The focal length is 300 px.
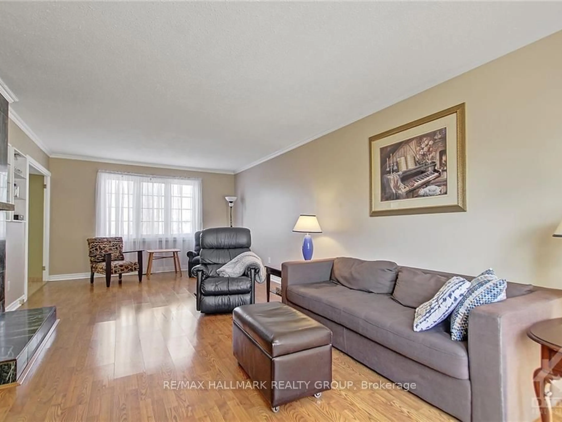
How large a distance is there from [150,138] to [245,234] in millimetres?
2167

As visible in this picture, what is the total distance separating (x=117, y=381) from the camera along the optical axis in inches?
83.0

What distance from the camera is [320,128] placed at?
418 cm

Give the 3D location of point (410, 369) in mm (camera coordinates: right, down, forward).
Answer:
(826, 1014, 1868)

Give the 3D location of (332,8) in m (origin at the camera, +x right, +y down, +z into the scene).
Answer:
(0.32, -1.25, 1.82)

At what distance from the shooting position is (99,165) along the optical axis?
6.26 m

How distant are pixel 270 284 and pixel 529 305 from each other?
372cm

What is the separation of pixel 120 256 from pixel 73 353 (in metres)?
3.70

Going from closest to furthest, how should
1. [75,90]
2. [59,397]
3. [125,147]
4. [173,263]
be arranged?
1. [59,397]
2. [75,90]
3. [125,147]
4. [173,263]

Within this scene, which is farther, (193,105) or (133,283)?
(133,283)

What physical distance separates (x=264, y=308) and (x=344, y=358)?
80cm

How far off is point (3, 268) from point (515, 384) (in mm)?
4501

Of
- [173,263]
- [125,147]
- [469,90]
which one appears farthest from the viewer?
[173,263]

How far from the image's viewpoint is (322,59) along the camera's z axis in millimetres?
2393

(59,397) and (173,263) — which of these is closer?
(59,397)

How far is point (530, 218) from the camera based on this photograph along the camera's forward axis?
2084 mm

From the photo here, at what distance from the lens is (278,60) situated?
7.94 ft

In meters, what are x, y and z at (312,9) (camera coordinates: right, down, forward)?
(0.20, -1.25, 1.83)

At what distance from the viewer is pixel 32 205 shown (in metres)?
5.83

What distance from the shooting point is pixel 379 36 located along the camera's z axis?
2080 millimetres

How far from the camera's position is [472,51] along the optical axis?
2.24 metres

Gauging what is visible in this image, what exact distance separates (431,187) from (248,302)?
247cm

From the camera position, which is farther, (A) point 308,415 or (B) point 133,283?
(B) point 133,283
